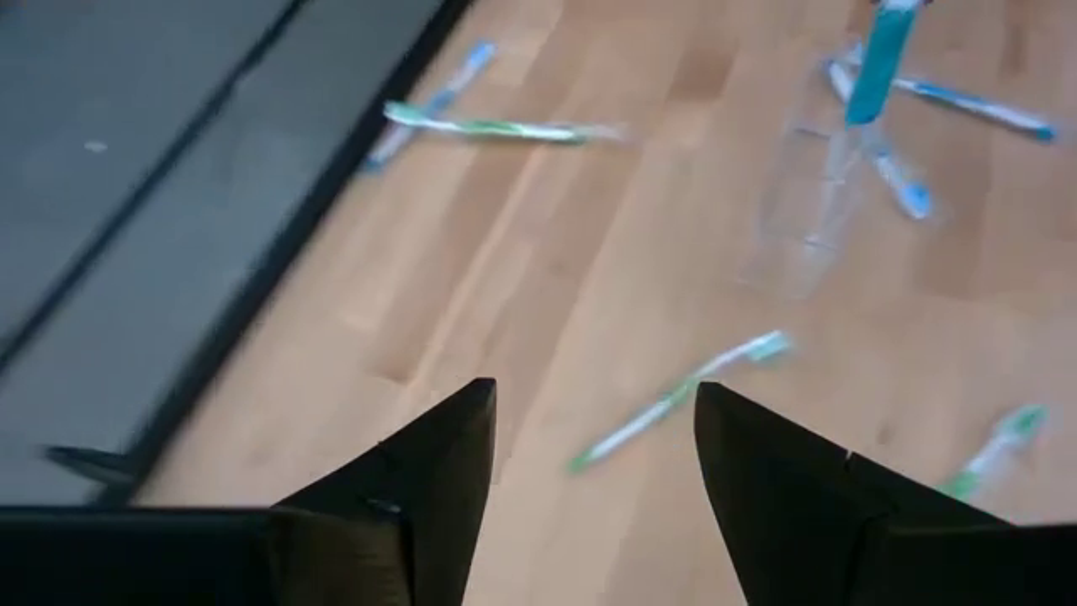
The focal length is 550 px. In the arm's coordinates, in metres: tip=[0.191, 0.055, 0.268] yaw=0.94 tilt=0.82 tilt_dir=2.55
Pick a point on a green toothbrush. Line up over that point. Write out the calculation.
Green toothbrush: pixel (1018, 426)
Where the gripper would land: (578, 531)
Offset right in the image: about 0.303 m
Offset up in the image: about 0.064 m
Image right, in the arm's axes = (cos(yaw), sin(yaw)) = (cos(0.94), sin(0.94)) = (0.590, 0.808)
Image up, in the arm's axes = (-sin(yaw), cos(yaw)) = (-0.808, 0.590)
Move = offset right * image right + offset up * image up = 0.303 * (0.590, 0.808) + 0.064 * (-0.808, 0.590) = (0.127, 0.283) m
Goal = tip + move = (0.191, 0.055) + (0.127, 0.283) = (0.318, 0.338) m
Distance to move = sqrt(0.127^2 + 0.283^2) = 0.310 m
Lined up to begin with (within 0.02 m)? 0.310 >= 0.02, so no
